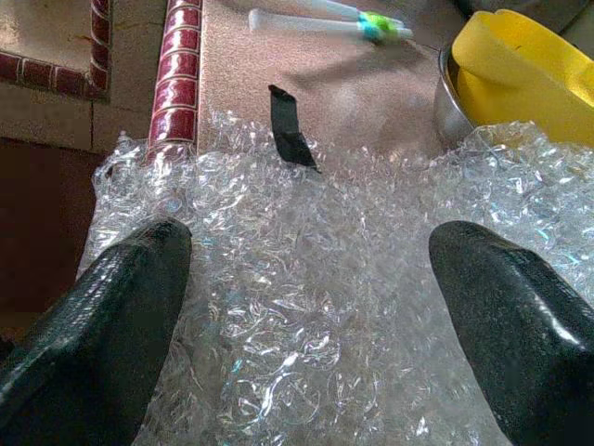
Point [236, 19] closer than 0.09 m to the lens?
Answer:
No.
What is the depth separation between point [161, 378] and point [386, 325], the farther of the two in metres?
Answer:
~0.026 m.
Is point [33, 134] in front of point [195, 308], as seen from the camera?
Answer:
No.
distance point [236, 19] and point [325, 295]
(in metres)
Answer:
~0.181 m.
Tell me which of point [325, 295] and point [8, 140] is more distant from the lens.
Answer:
Point [8, 140].
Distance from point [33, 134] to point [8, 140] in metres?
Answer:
~0.026 m.
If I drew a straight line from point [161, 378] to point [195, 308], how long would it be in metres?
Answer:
~0.020 m.
